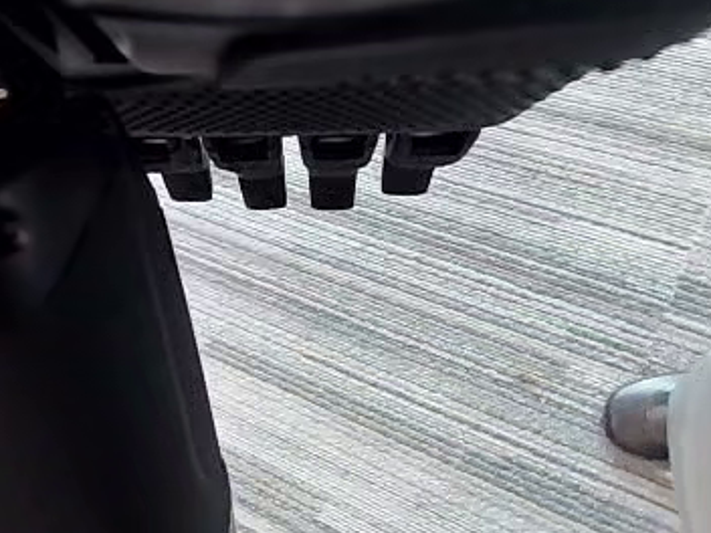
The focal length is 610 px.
The distance from the camera to point column 469, row 241 is 61 centimeters.
The camera is separated from point column 158, row 431 by 7 centimeters.
The depth of point column 598, row 445 is 55 centimeters.
distance from point column 469, row 241 to point column 594, row 259 is roughly 11 centimeters
Point column 542, row 261 lies at roughly 59 centimeters from the camera.
